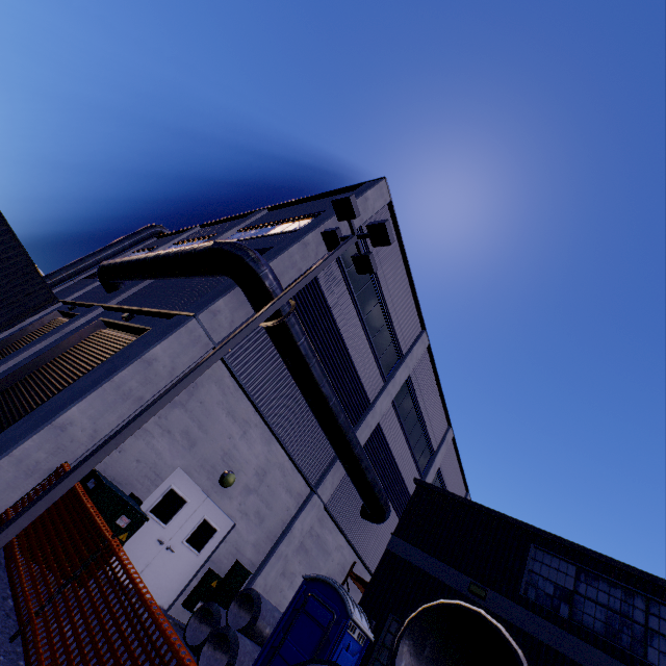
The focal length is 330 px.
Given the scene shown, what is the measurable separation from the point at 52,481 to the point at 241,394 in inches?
179

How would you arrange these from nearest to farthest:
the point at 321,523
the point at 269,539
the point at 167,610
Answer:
the point at 167,610 → the point at 269,539 → the point at 321,523

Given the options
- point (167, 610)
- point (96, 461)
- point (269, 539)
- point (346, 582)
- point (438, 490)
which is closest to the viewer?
point (96, 461)

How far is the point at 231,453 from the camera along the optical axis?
32.0 feet

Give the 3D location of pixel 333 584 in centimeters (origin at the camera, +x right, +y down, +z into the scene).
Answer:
(1, 580, 768)

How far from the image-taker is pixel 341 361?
13.2 meters

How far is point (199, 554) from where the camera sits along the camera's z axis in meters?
9.36

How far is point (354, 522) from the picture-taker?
1486 cm

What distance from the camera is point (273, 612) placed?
8977 mm

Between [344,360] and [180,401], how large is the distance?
6573mm

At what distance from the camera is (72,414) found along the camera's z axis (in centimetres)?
665

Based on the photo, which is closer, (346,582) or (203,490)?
(203,490)

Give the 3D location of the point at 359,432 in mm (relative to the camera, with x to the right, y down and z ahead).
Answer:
(1131, 4234, 14188)

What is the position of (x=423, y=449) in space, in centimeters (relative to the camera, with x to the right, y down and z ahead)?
(537, 692, 1986)

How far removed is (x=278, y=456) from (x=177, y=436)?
3.71 meters

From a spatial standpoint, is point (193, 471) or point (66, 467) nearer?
point (66, 467)

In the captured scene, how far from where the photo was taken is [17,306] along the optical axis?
900cm

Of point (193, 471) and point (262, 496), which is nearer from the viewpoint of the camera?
point (193, 471)

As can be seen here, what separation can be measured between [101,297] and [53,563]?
49.0 ft

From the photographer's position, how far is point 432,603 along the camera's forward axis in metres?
5.36

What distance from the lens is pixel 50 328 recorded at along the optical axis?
53.8 feet

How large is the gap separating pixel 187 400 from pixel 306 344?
3.45 metres

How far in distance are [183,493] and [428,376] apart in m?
14.2
